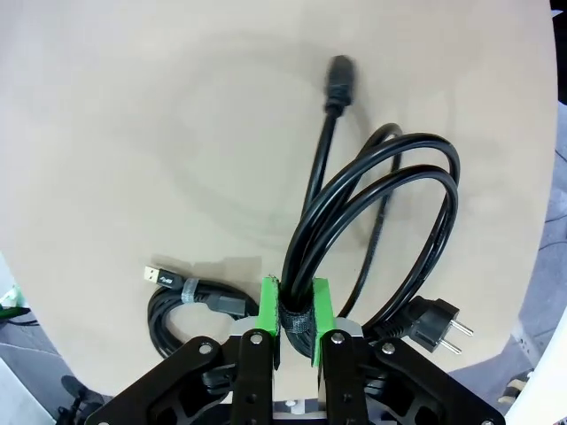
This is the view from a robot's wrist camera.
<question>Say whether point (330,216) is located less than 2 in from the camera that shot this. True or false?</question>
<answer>false</answer>
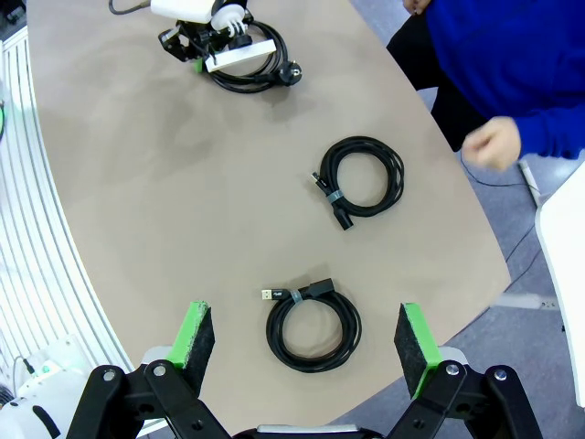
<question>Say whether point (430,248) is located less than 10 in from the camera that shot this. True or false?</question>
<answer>false</answer>
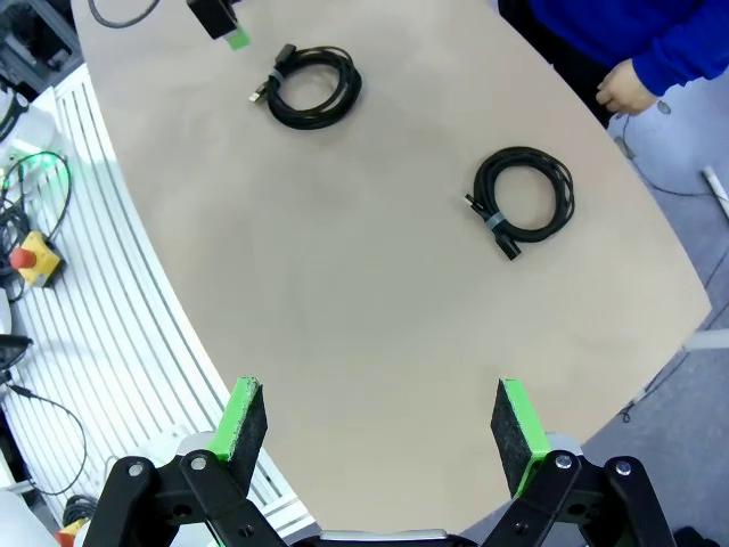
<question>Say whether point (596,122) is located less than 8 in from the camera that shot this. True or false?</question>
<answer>false</answer>
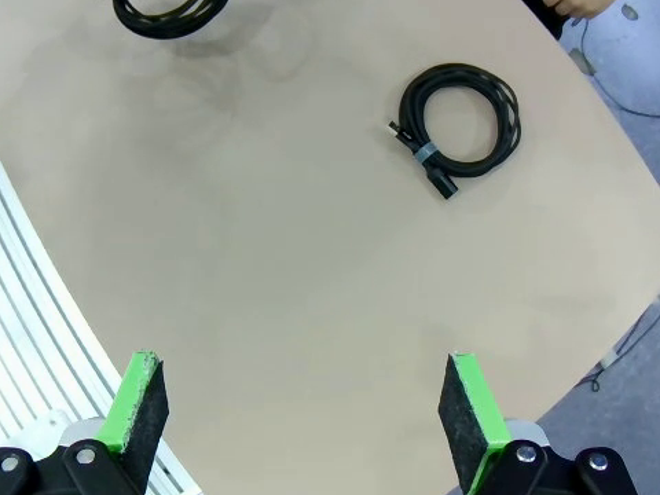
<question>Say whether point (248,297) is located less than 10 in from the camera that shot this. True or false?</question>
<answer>false</answer>
